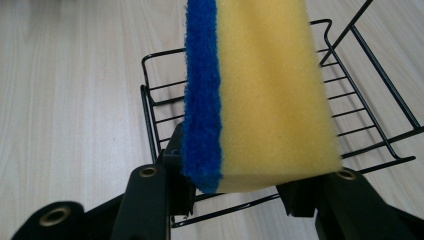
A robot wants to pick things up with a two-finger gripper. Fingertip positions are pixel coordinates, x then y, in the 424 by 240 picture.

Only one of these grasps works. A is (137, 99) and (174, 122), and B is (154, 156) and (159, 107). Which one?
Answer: A

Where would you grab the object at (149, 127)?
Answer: [[135, 92], [167, 97]]

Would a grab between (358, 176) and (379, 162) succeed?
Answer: No

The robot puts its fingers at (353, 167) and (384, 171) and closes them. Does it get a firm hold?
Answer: No

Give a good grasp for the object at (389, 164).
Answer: [[361, 155], [376, 184]]

